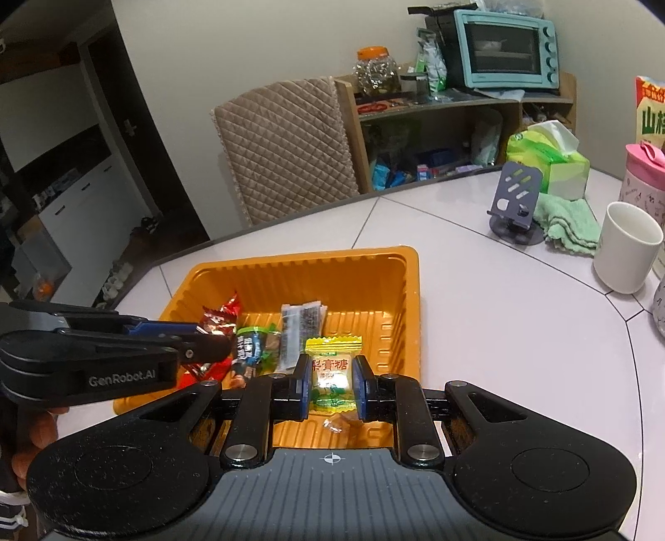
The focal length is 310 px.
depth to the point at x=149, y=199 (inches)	107
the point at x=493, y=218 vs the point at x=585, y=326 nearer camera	point at x=585, y=326
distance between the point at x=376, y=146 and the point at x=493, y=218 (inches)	36
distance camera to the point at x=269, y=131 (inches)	38
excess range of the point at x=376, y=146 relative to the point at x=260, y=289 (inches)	32
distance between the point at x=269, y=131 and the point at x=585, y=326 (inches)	41
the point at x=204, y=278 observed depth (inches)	15
